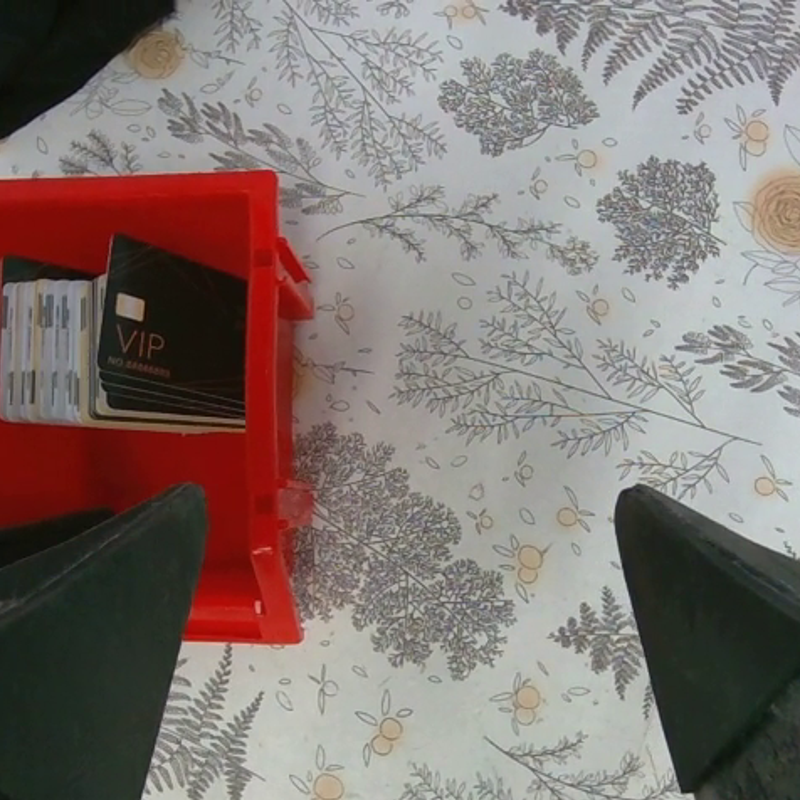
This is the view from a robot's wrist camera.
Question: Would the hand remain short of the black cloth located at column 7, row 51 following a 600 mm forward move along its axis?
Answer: no

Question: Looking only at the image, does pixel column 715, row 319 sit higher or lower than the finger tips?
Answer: higher

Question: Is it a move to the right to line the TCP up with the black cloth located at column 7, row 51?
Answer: no

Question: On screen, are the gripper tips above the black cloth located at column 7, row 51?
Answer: no

